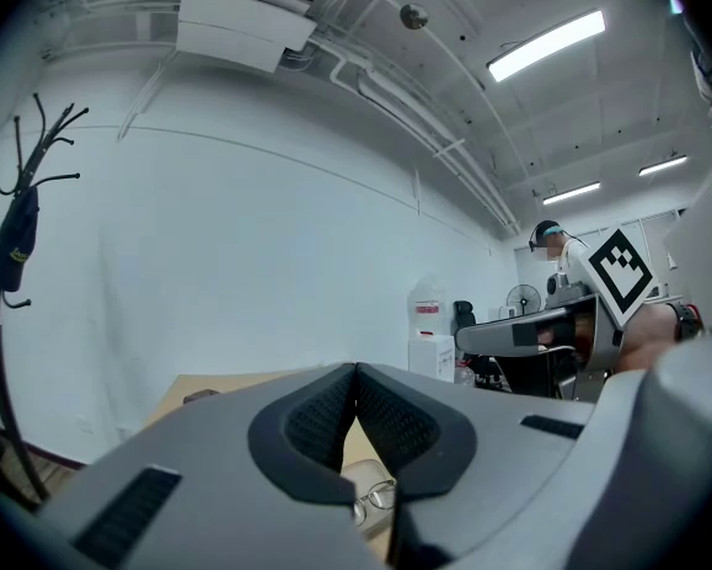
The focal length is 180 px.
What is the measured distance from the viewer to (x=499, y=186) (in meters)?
3.133

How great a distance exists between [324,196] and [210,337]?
4.308ft

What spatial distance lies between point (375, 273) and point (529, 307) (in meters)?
4.011

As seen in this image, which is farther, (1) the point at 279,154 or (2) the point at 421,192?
(2) the point at 421,192

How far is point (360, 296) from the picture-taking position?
4.962 feet

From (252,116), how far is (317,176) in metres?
0.837

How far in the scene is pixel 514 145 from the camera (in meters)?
1.747

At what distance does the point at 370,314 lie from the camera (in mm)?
1544

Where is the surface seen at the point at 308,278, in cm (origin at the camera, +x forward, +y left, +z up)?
(128.9, 33.8, 4.2)

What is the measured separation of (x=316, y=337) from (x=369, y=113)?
2.809 metres

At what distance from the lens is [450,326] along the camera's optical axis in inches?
85.92

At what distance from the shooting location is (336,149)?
1.583 m

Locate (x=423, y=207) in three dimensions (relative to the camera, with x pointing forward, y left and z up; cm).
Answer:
(221.7, -88.1, 100.1)

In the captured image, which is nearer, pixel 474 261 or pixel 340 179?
pixel 340 179

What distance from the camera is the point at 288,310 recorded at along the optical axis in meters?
1.186

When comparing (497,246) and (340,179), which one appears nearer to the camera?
(340,179)

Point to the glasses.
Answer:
(379, 493)

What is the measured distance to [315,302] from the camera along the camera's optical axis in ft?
4.263
